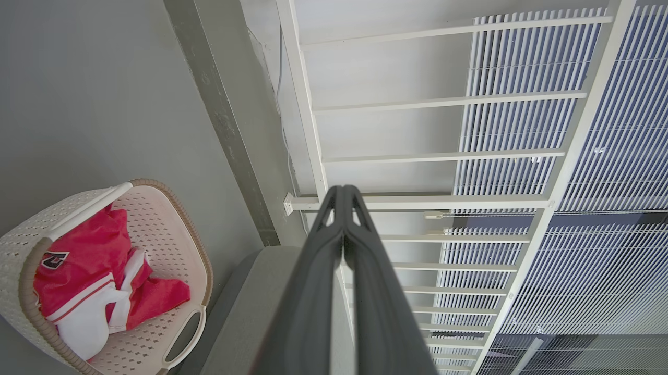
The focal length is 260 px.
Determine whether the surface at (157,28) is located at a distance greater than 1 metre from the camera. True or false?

False

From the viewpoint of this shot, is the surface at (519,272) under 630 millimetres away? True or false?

False

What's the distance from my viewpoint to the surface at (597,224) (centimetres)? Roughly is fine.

Relative to the camera, the surface at (597,224) sits at a depth of 104 centimetres.

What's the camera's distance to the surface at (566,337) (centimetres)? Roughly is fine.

In camera coordinates, the surface at (566,337) has a depth of 146 centimetres.

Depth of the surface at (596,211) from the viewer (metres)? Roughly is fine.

The estimated depth of the surface at (596,211) from the camera is 1.01 metres.

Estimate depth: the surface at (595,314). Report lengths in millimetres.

The surface at (595,314) appears at a camera distance of 1325 millimetres.

